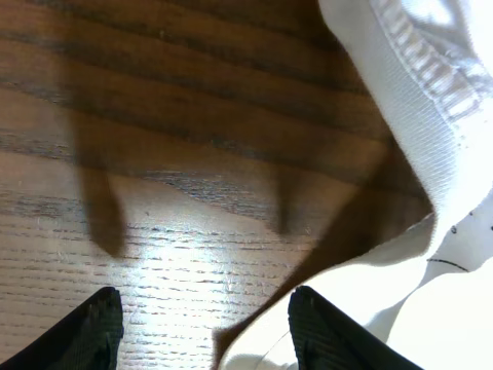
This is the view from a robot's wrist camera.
Prompt: How far ahead along the tool axis is the white garment at pixel (443, 57) from the TCP (mm)?
Response: The white garment at pixel (443, 57) is 18 mm ahead.

Prompt: To grab the white garment at pixel (443, 57), do I steer left or right?
Response: Right.

Prompt: Up-down offset from the TCP line to the white garment at pixel (443, 57), per the wrist camera (mm)?
Response: Roughly 65 mm up.

